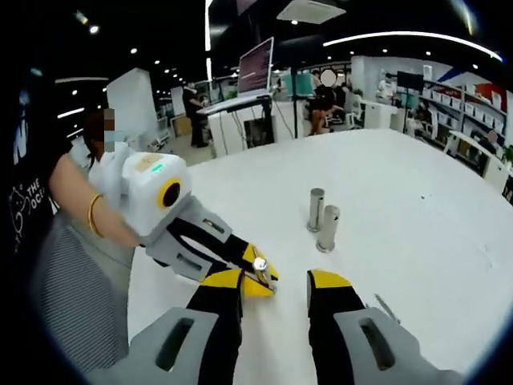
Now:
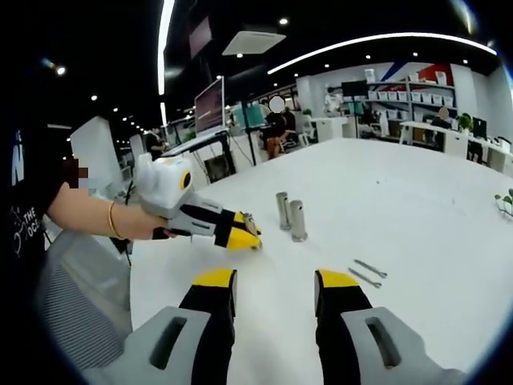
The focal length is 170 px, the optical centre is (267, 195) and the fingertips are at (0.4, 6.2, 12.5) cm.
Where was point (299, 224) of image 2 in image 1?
[328, 233]
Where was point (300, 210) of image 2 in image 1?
[335, 220]
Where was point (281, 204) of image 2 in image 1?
[315, 203]
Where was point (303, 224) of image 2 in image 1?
[333, 235]
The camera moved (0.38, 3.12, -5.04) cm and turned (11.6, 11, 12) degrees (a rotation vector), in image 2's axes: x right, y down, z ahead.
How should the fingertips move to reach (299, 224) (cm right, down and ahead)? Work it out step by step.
Match in image 1: (328, 233)
Lens distortion: small
Without the rotation = (328, 233) rotated by (-11.6, -11, -12) degrees = (306, 257)
Disparity in y = 257 - 224 = 33 px
Pixels from centre = 257 - 195 = 62 px
Depth = (focal length × move down - pixels from centre × move ahead) / disparity = (170 × 3.12 - 62 × (-5.04)) / 33 = (530.4 - (-312.48)) / 33 = 842.88 / 33 = 25.5 cm
Right of the camera = (x - centre x) × depth / focal length = (299 - 267) × 25.5 / 170 = 4.8 cm
Down from the camera = (y - centre y) × depth / focal length = (224 - 195) × 25.5 / 170 = 4.3 cm
From the fingertips = (right, down, depth) - fingertips = (4.8, 4.3, 25.5) - (0.4, 6.2, 12.5) = (4.4, -1.9, 13.0) cm
Between the fingers? no
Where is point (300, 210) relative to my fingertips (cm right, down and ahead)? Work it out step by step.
Match in image 1: (335, 220)
Lens distortion: small
Without the rotation = (335, 220) rotated by (-11.6, -11, -12) degrees = (309, 243)
Disparity in y = 243 - 210 = 33 px
Pixels from centre = 243 - 195 = 48 px
Depth = (focal length × move down - pixels from centre × move ahead) / disparity = (170 × 3.12 - 48 × (-5.04)) / 33 = (530.4 - (-241.92)) / 33 = 772.32 / 33 = 23.4 cm
Right of the camera = (x - centre x) × depth / focal length = (300 - 267) × 23.4 / 170 = 4.5 cm
Down from the camera = (y - centre y) × depth / focal length = (210 - 195) × 23.4 / 170 = 2.1 cm
From the fingertips = (right, down, depth) - fingertips = (4.5, 2.1, 23.4) - (0.4, 6.2, 12.5) = (4.1, -4.1, 10.9) cm
Between the fingers? no
